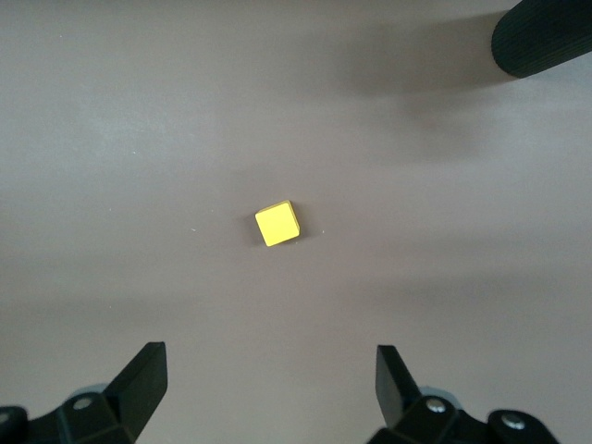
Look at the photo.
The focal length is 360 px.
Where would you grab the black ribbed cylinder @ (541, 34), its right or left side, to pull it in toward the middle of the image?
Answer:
left
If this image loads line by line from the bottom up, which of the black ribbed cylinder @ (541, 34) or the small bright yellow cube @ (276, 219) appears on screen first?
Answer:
the small bright yellow cube
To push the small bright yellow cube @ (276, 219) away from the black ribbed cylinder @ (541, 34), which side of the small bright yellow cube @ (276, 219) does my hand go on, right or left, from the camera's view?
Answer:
right
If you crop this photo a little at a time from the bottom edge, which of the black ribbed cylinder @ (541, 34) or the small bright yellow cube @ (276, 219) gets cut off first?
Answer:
the small bright yellow cube
